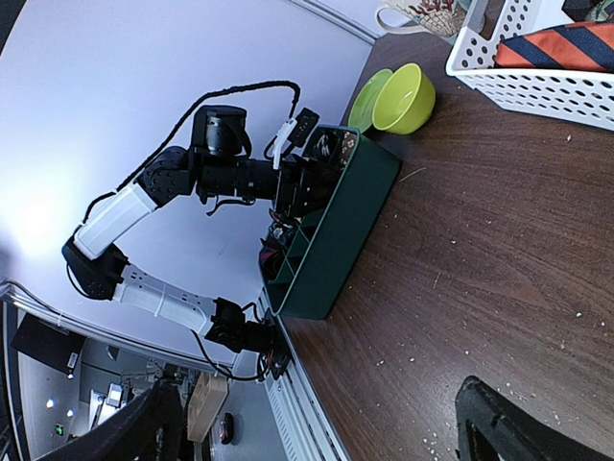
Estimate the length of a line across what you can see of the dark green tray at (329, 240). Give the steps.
Physical size ≈ 27.4 cm
Edge pixels: (287, 315), (375, 143)
Size in the image = sqrt((375 - 287)^2 + (315 - 143)^2) = 193 px
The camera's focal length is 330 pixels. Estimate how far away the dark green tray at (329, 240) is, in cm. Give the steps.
Distance from the camera = focal length * physical size / size in the image = 330 * 27.4 / 193 = 46.8 cm
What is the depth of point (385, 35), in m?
0.684
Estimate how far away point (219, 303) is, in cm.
61.5
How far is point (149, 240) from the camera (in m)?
0.747
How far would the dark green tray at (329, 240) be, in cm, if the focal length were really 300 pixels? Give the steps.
Distance from the camera = focal length * physical size / size in the image = 300 * 27.4 / 193 = 42.6 cm
